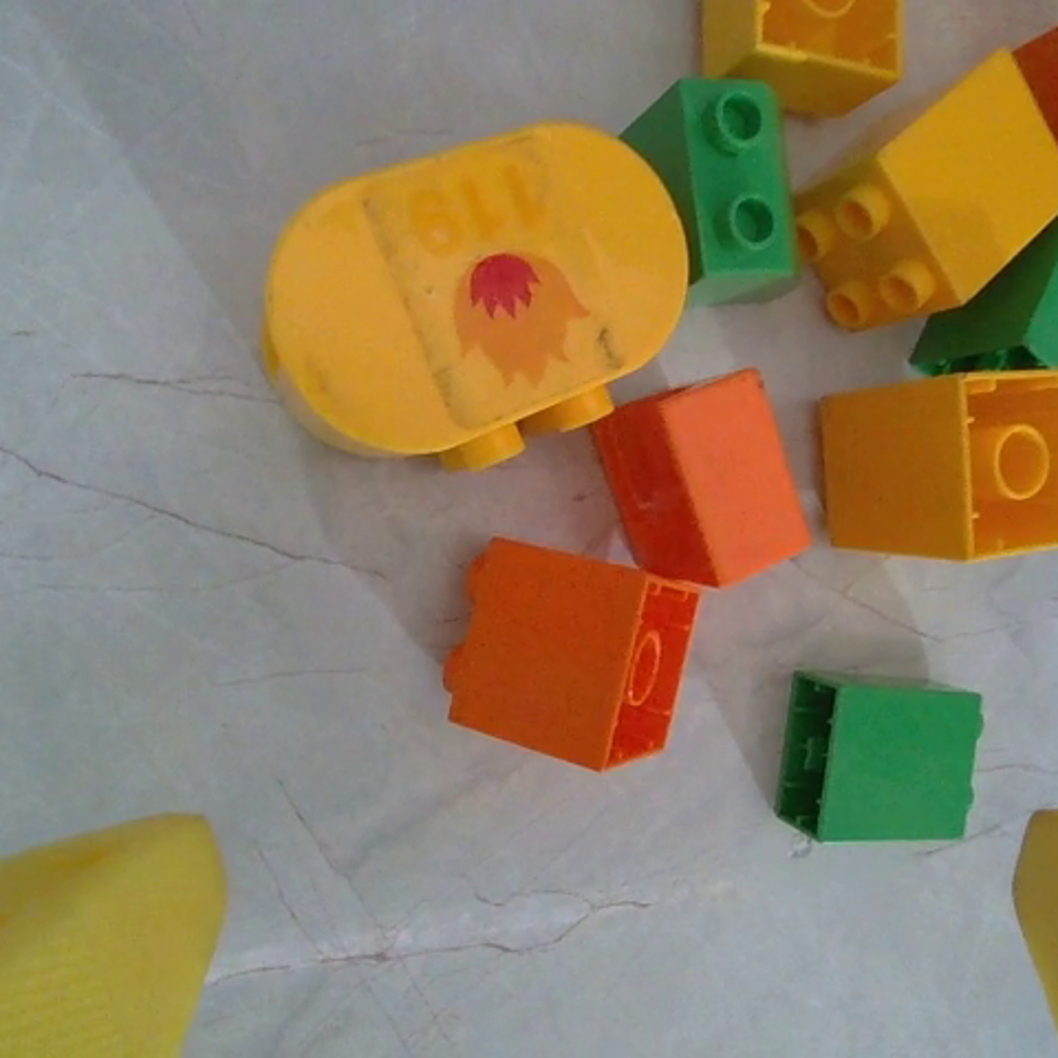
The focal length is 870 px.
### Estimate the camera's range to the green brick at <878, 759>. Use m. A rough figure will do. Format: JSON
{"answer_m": 0.17}

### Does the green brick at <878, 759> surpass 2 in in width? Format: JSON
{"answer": false}

